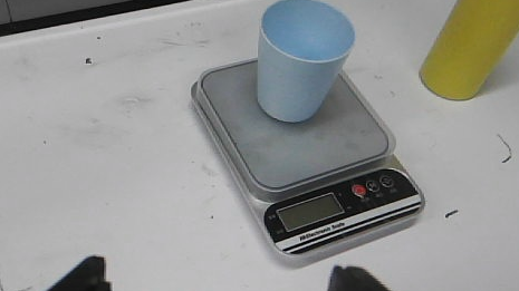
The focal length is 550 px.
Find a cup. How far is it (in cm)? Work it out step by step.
Pixel: (306, 37)
Edge pixels: (266, 112), (321, 3)
Size in pixels = sqrt((321 - 266)**2 + (112 - 3)**2) = 122 px
Real size ~ 9.9 cm
Distance from the camera = focal length * real size / size in pixels = 550 * 9.9 / 122 = 44.6 cm
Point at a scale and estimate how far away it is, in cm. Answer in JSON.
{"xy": [324, 184], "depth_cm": 46.1}
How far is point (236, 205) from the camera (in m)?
0.466
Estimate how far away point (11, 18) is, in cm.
55.5
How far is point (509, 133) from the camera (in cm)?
55.7
